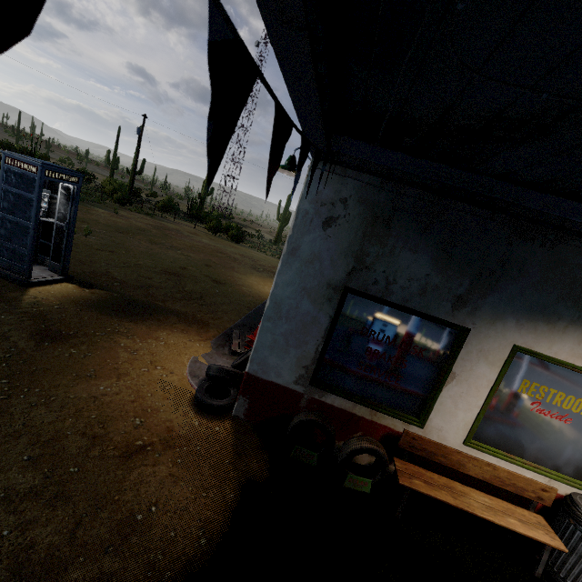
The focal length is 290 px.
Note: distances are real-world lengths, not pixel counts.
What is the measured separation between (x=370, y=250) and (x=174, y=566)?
12.8 ft

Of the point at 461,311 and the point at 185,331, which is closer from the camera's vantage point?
the point at 461,311

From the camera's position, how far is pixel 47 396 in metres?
3.85

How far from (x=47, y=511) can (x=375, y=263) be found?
4.30 m

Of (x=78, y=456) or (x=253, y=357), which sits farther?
(x=253, y=357)

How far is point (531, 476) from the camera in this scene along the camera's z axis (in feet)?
13.2

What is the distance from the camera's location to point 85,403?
391 centimetres

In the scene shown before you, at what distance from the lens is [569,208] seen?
10.8ft

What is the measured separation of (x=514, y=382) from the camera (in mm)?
3918

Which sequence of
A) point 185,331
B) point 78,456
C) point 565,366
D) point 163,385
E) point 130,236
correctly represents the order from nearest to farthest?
point 78,456
point 565,366
point 163,385
point 185,331
point 130,236

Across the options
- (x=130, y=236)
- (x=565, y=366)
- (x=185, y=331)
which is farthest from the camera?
(x=130, y=236)

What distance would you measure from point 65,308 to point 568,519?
8.97 m

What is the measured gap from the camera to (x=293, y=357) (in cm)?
434

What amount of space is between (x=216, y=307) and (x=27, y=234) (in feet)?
15.6

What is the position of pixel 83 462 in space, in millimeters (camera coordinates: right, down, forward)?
(-2259, 1864, 3164)

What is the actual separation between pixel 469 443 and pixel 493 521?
86 cm

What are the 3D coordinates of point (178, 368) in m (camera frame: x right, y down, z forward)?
(-2.08, 1.44, 5.40)

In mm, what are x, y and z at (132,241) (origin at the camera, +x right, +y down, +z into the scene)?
(-7805, -2438, 14312)

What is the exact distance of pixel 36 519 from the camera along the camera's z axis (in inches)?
101

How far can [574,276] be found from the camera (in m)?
3.55

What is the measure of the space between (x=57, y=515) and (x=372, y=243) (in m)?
4.36

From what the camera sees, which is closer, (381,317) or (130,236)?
(381,317)

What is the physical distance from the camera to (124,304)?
730cm
